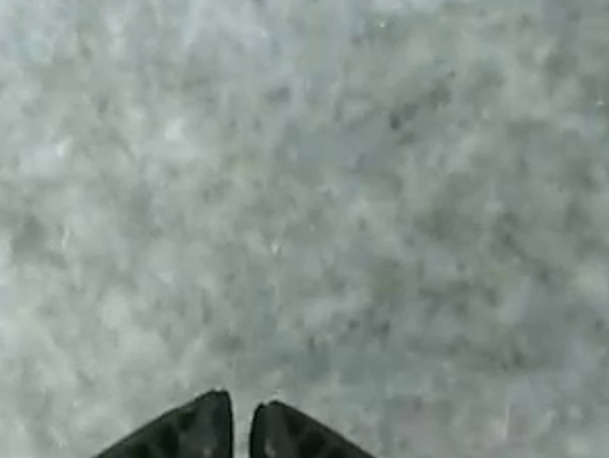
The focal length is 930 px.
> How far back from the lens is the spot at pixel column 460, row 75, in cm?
12.5 cm
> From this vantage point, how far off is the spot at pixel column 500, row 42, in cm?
12.4 cm
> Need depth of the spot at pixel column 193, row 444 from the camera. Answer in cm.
11.3 cm
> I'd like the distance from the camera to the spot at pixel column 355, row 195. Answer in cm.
12.8 cm
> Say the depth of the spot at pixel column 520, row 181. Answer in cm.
12.7 cm
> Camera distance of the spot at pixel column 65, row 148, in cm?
12.7 cm
